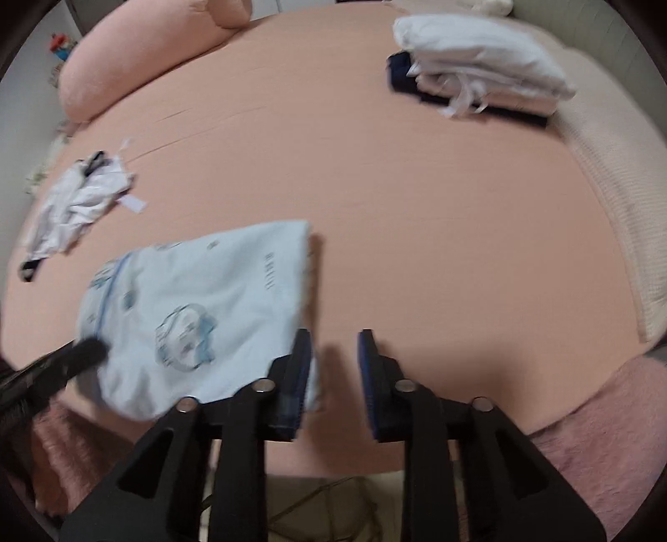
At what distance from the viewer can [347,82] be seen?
0.855 feet

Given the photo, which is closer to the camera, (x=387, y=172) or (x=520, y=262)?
(x=520, y=262)

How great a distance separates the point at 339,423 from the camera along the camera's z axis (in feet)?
0.444

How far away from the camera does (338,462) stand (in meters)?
0.126

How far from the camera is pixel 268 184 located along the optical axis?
20.7cm

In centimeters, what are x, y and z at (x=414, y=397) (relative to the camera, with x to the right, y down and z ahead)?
(2.6, 3.7, 7.4)

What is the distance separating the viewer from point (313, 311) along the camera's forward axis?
0.530 feet

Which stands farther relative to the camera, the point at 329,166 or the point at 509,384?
the point at 329,166

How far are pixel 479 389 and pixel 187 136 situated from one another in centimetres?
41.4

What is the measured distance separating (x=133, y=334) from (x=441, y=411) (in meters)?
0.201

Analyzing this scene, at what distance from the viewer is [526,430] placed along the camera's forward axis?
111 mm

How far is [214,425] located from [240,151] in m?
0.252

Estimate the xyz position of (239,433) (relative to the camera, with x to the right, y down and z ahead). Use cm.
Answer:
(-2.6, 4.2, 5.8)

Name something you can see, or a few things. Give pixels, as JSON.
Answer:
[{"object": "cream blanket", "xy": [617, 200]}, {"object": "pink fuzzy cover", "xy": [605, 438]}, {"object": "pink pillow", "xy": [138, 54]}]

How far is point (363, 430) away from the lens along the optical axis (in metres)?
0.132

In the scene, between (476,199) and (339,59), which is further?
(339,59)

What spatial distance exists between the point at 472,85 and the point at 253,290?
0.271 m

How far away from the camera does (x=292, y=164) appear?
0.212 m
